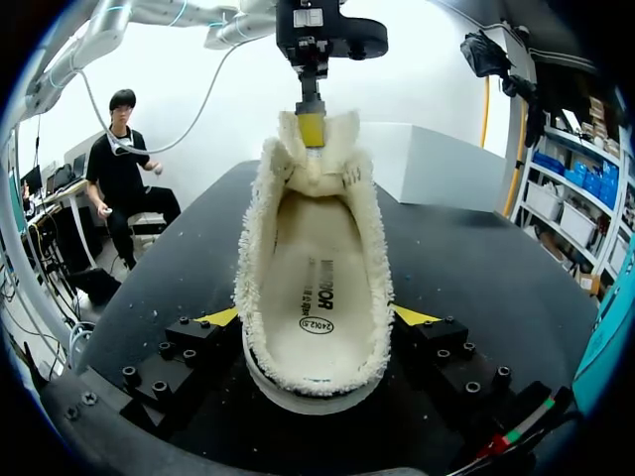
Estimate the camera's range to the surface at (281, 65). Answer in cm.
103.9 cm
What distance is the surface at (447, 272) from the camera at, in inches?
7.2 in
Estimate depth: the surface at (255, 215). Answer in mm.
99 mm
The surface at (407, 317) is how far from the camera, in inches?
3.5 in
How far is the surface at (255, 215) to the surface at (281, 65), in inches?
58.1 in
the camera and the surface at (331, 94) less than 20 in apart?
No
